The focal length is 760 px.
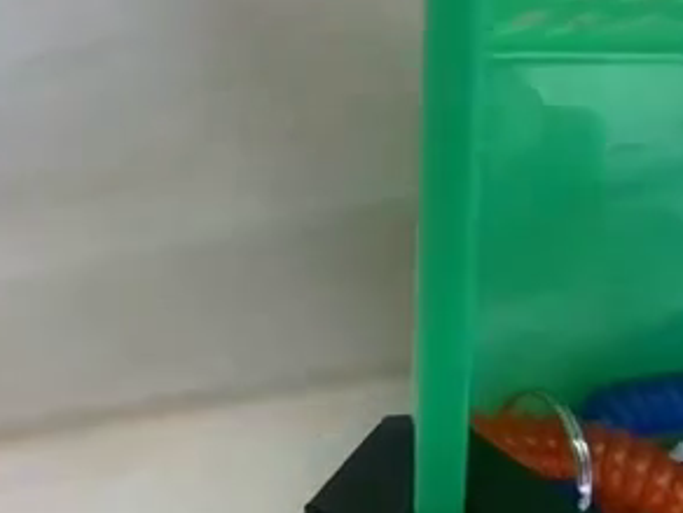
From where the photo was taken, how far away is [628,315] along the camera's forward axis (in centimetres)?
13.9

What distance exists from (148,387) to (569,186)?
8.6 centimetres

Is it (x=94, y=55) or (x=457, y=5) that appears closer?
(x=457, y=5)

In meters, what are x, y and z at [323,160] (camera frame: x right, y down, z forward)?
(-0.003, -0.016, 0.130)

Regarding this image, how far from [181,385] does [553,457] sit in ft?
0.230

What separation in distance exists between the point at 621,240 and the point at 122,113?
8.9 cm

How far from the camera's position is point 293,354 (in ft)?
0.467

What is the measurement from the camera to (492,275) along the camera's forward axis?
0.135 meters

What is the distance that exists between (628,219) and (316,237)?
0.055 metres

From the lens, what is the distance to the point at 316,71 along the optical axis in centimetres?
12.5

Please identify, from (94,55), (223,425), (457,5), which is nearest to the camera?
(457,5)

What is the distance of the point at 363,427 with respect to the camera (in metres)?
0.148

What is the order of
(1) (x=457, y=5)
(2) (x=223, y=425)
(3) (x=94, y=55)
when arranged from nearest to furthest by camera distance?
(1) (x=457, y=5), (3) (x=94, y=55), (2) (x=223, y=425)

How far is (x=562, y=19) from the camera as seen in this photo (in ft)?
0.376

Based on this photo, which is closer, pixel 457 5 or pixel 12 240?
pixel 457 5

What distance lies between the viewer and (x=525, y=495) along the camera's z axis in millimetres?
76

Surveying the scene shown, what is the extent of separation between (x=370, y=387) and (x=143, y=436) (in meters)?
0.046

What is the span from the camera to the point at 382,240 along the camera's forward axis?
135mm

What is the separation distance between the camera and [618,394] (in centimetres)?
13.5

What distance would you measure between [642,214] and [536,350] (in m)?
0.031

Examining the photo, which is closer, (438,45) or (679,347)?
(438,45)

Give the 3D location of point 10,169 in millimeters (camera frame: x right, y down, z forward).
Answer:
(-56, -15, 130)

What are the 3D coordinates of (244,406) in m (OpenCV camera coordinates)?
(-0.019, 0.029, 0.146)
